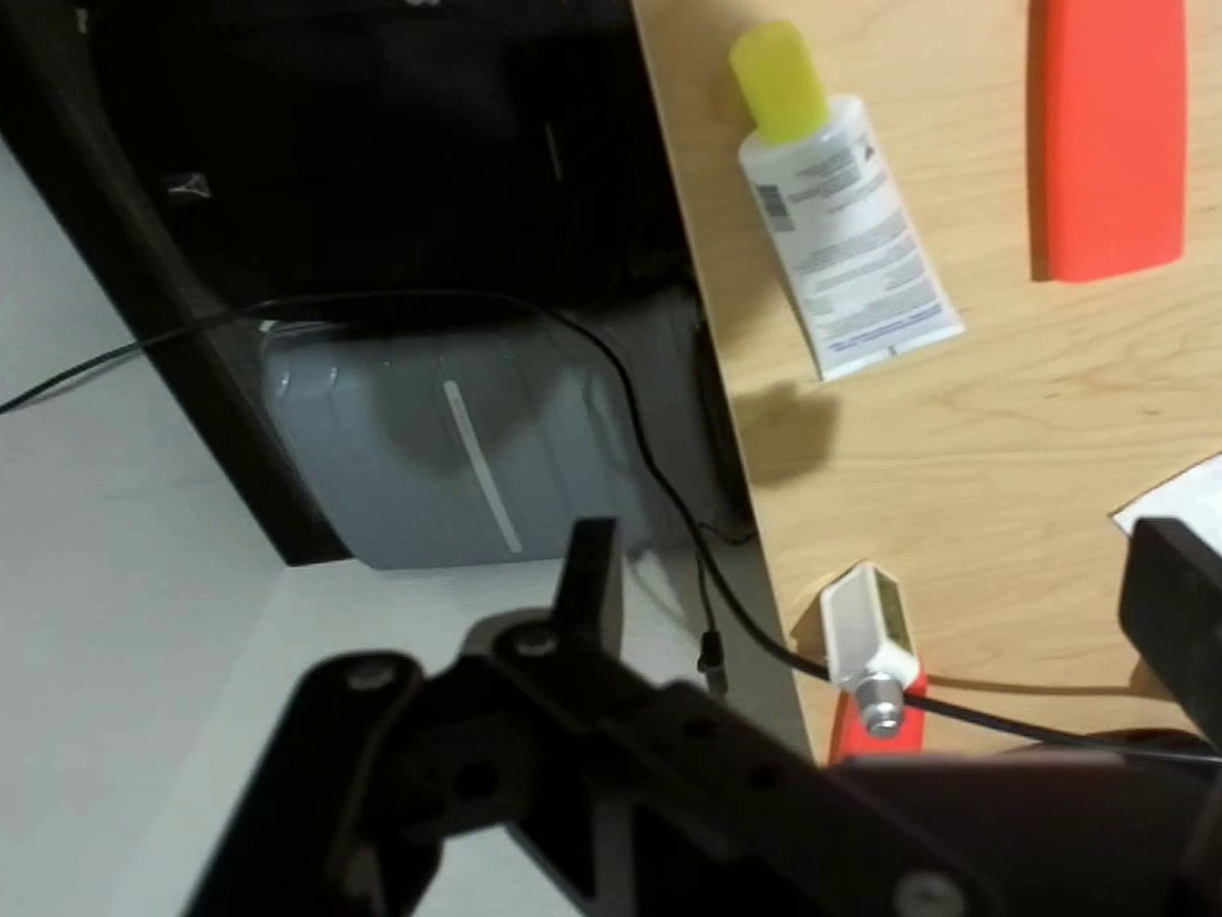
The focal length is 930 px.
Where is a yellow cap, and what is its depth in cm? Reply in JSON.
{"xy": [774, 68], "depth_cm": 26.7}
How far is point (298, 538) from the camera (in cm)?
131.8
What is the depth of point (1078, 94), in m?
0.284
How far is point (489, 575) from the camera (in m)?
1.241
